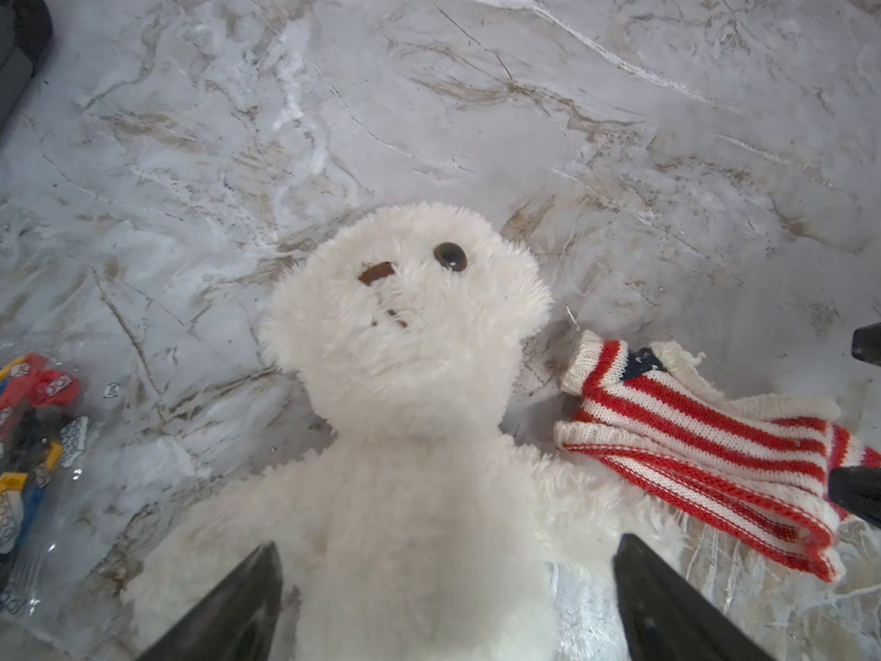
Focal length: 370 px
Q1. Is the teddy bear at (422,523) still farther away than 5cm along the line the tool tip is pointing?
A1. no

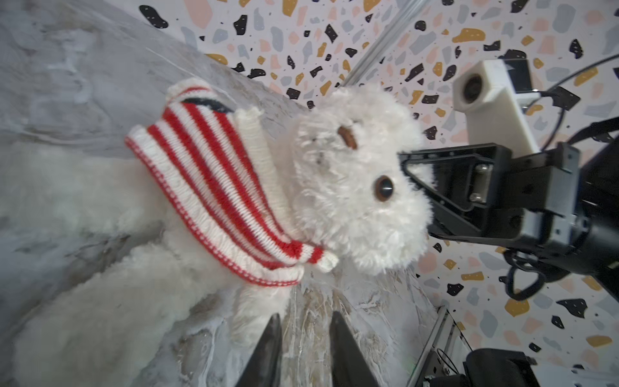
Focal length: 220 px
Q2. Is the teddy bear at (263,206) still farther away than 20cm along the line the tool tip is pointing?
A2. no

